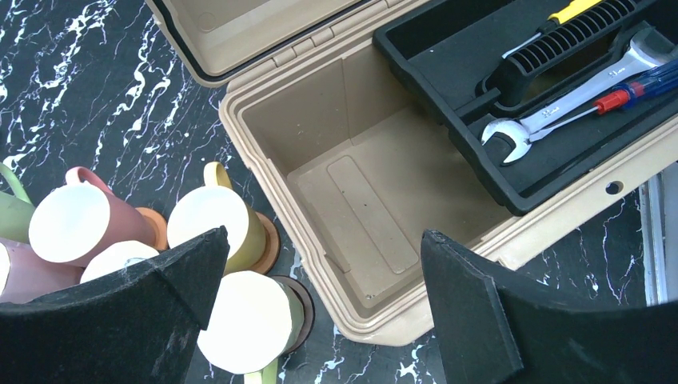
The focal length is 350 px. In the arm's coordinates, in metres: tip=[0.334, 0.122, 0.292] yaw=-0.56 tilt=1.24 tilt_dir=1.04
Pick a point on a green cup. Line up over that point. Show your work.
Green cup: pixel (17, 208)
Where the gripper would land: (345, 280)
Offset right in the image ~ -0.384 m
Offset up in the image ~ 0.095 m
Image right, in the arm's axes = (cos(yaw), sin(yaw)) = (cos(-0.56), sin(-0.56)) = (0.847, -0.531)
Image up, in the arm's axes = (-sin(yaw), cos(yaw)) = (0.531, 0.847)
Move = offset right * image right + offset up * image up = -0.384 * (0.847, -0.531) + 0.095 * (0.531, 0.847) = (-0.275, 0.284) m
Target = tip + move = (0.334, 0.122) + (-0.275, 0.284) = (0.059, 0.406) m
Length of the move = sqrt((-0.275)**2 + 0.284**2) = 0.395 m
Lined up before the move (within 0.02 m)? 0.395 >= 0.02, so no
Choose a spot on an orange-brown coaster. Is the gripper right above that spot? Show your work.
Orange-brown coaster: pixel (153, 218)
Where the gripper would land: (345, 280)
Offset right in the image ~ -0.254 m
Offset up in the image ~ 0.097 m
Image right, in the arm's axes = (cos(yaw), sin(yaw)) = (cos(-0.56), sin(-0.56)) = (0.847, -0.531)
Image up, in the arm's axes = (-sin(yaw), cos(yaw)) = (0.531, 0.847)
Move = offset right * image right + offset up * image up = -0.254 * (0.847, -0.531) + 0.097 * (0.531, 0.847) = (-0.164, 0.217) m
Target = tip + move = (0.334, 0.122) + (-0.164, 0.217) = (0.170, 0.339) m
Length of the move = sqrt((-0.164)**2 + 0.217**2) = 0.272 m
Lined up (within 0.02 m)? 0.272 >= 0.02, so no
